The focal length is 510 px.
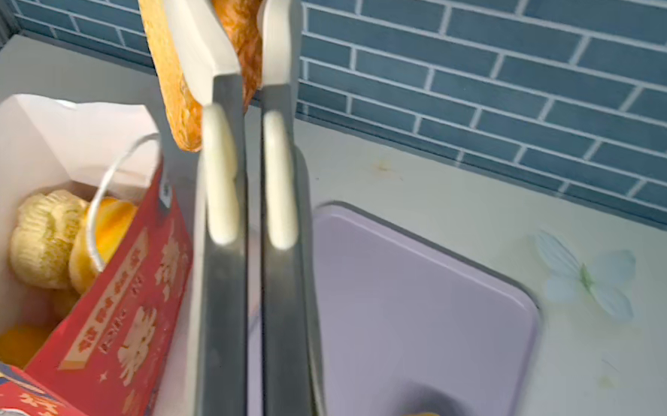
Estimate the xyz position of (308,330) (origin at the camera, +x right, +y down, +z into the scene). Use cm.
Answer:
(-0.5, 1.8, 8.4)

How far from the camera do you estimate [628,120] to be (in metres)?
0.584

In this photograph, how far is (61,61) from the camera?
759 mm

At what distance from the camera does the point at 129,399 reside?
43.9 cm

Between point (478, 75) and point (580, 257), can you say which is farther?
point (580, 257)

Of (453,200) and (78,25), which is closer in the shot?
(453,200)

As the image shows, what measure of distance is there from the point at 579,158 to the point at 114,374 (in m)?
0.551

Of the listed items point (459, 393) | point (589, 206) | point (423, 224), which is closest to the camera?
point (459, 393)

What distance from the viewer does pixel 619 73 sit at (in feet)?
1.781

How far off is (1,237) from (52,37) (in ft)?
1.711

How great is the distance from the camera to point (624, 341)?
1.982 ft

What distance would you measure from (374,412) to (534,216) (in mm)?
299

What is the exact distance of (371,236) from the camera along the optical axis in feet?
2.099

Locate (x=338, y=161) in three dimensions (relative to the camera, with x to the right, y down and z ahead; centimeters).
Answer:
(0.2, -5.9, 69.1)

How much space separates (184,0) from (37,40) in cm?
84.4

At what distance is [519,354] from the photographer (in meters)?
0.587

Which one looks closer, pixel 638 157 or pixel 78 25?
pixel 638 157

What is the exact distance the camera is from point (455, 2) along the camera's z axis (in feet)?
1.730

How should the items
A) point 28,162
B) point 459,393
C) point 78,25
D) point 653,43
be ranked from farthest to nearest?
point 78,25, point 459,393, point 653,43, point 28,162

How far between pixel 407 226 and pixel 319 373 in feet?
1.888

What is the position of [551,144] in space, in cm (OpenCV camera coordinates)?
(24.5, -7.1, 64.2)

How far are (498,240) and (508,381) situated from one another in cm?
15.3

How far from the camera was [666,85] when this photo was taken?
54.0 centimetres
